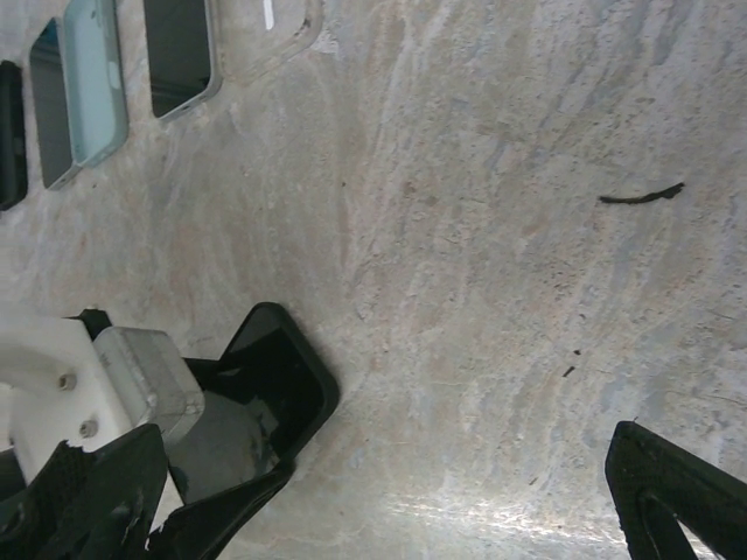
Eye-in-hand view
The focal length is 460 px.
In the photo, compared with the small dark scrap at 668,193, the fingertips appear lower.
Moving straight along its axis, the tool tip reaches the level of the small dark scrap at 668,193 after 8.1 centimetres.
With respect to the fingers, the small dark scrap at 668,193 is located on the right.
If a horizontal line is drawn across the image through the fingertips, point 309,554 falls below it.
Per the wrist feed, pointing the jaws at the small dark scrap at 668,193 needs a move up.
